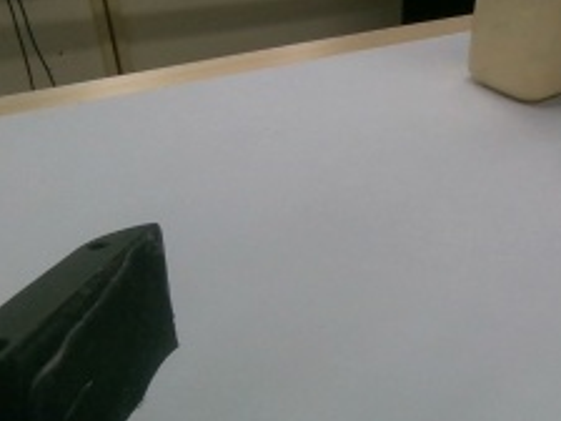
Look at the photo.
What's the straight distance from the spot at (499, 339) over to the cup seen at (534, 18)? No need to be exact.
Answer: approx 0.27 m
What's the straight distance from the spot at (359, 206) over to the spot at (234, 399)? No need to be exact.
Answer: approx 0.14 m
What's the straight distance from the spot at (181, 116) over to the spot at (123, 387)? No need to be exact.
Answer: approx 0.34 m
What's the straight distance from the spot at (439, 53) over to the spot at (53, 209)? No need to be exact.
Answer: approx 0.37 m
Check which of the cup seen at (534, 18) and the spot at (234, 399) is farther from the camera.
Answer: I think the cup seen at (534, 18).
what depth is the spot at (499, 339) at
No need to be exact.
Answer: Roughly 0.22 m from the viewpoint.
